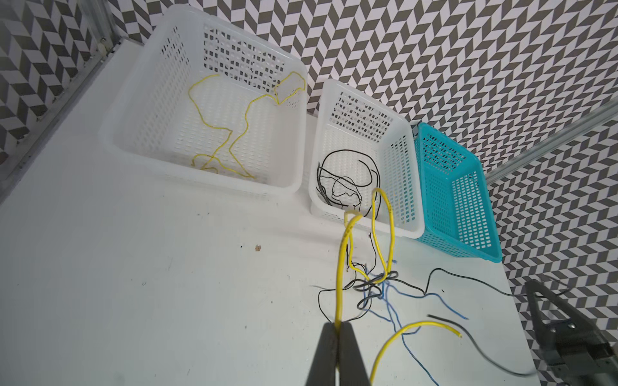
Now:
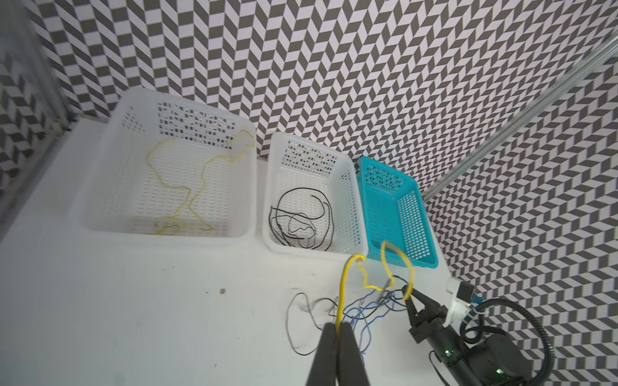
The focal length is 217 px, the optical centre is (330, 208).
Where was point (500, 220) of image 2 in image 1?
[583, 219]
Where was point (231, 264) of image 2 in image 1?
[269, 220]
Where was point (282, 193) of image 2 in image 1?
[328, 153]
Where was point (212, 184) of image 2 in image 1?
[254, 131]
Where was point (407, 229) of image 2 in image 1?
[463, 214]
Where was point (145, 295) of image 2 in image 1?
[178, 236]
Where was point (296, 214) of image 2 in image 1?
[342, 177]
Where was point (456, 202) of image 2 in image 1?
[521, 193]
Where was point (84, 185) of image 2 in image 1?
[122, 99]
